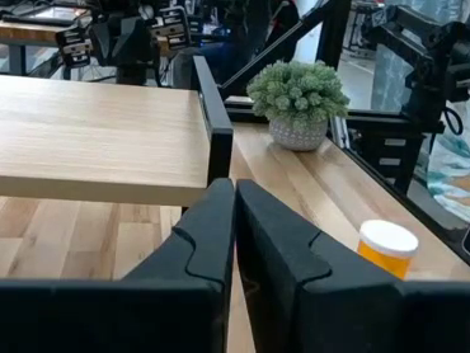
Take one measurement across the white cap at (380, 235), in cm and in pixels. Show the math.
Real size ≈ 4.9 cm
Endpoints: (360, 229), (416, 248)
Apparent size = √((416 − 360)² + (248 − 229)²) = 59 px
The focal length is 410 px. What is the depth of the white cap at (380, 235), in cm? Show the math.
Depth = focal length × real size ÷ apparent size = 410 × 4.9 ÷ 59 = 34.1 cm
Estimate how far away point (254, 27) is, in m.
2.078
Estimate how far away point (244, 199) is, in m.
0.090
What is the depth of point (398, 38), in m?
0.898
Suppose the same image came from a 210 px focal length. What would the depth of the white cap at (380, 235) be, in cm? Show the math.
Depth = focal length × real size ÷ apparent size = 210 × 4.9 ÷ 59 = 17.4 cm
